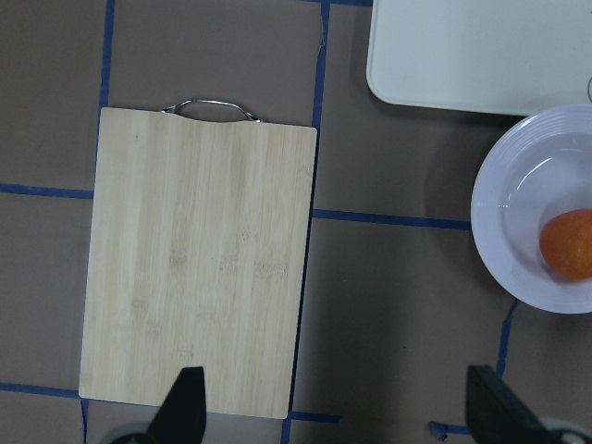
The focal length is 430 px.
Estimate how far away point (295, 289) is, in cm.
47.8
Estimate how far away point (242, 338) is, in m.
0.48
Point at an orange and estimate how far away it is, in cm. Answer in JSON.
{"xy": [566, 236], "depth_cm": 43.7}
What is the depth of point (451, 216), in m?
0.49
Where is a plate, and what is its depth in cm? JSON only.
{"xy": [535, 173], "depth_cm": 47.8}
